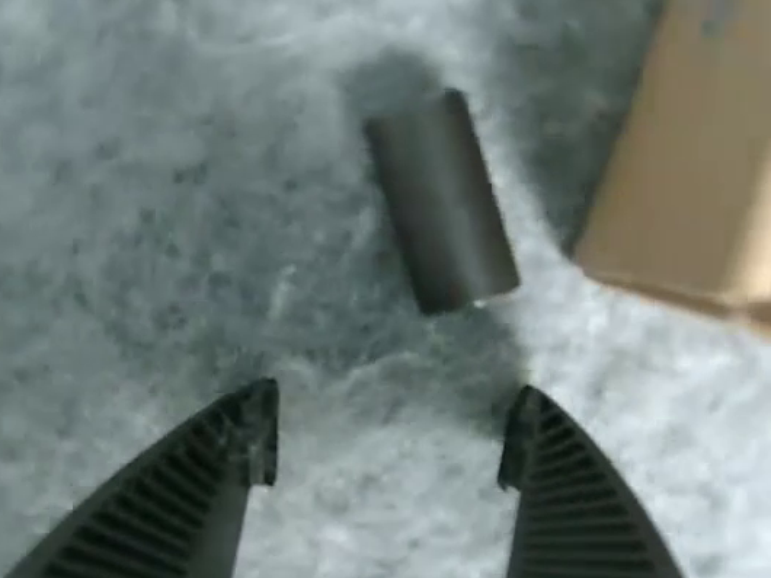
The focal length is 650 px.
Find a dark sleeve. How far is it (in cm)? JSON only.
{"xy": [440, 198], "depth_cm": 10.7}
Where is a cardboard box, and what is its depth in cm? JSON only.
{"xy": [698, 146], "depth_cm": 8.7}
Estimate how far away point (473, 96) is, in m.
0.12
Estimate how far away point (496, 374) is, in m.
0.12
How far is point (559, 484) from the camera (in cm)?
9.5
